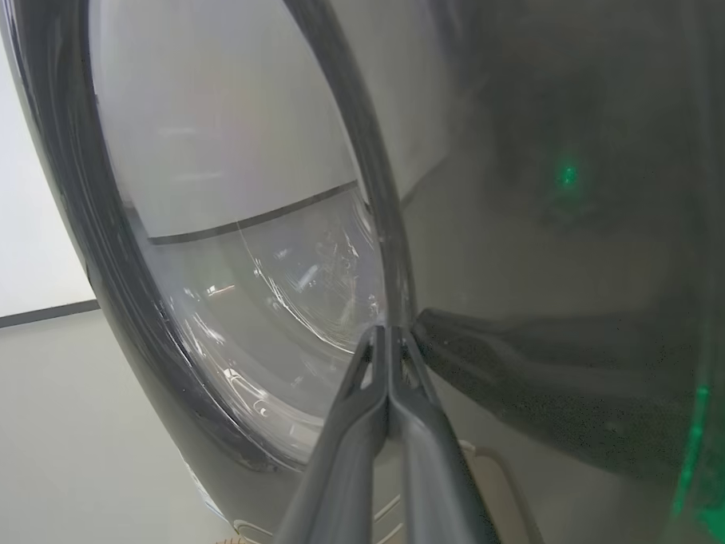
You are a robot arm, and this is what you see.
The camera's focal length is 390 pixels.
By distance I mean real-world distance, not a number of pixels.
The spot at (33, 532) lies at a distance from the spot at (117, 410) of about 238 millimeters.
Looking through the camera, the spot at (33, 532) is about 575 millimeters away.
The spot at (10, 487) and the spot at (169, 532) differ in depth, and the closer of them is the spot at (169, 532).
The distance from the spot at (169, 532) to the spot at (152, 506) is 68 millimeters.
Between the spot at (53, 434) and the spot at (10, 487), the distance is 112 millimeters.
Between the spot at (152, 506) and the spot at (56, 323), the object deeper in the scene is the spot at (56, 323).
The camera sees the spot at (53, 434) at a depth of 756 millimeters.
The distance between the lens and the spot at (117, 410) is 782 millimeters.
